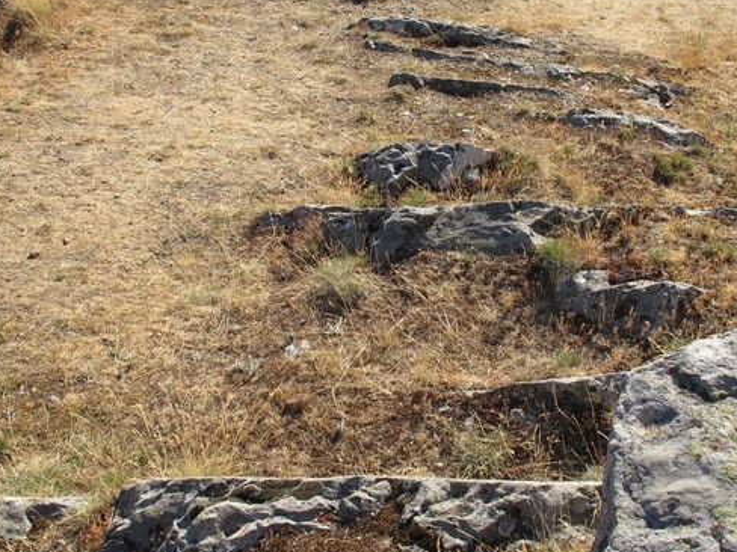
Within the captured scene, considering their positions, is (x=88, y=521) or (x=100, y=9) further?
(x=100, y=9)

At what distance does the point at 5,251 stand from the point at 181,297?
6.13ft

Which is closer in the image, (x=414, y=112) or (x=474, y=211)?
(x=474, y=211)

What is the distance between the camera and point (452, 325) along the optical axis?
236 inches

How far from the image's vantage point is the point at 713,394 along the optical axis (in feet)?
10.5

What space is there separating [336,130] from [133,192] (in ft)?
6.95

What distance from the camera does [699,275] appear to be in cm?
596

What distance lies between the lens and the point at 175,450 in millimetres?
5340

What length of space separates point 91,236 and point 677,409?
5.71 metres

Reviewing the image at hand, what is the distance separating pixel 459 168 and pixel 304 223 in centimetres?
144

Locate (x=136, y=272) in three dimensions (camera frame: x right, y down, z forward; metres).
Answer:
(-1.81, -0.03, 7.14)

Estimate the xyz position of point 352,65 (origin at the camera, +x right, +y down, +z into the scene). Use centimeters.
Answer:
(-19, -249, 1056)

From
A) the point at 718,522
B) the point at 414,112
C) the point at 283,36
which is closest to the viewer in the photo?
the point at 718,522

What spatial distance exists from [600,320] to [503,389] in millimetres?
957

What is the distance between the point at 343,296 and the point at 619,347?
76.1 inches

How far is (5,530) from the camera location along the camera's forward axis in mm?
4721

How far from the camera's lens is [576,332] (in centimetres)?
580

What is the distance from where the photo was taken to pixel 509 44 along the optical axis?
10.8 meters

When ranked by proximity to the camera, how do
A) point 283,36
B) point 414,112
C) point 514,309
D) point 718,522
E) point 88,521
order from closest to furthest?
point 718,522, point 88,521, point 514,309, point 414,112, point 283,36

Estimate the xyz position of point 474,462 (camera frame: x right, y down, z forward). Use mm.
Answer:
(576, 1004, 4882)

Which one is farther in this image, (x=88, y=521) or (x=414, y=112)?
(x=414, y=112)

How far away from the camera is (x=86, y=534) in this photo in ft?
15.2

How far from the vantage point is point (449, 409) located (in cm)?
529
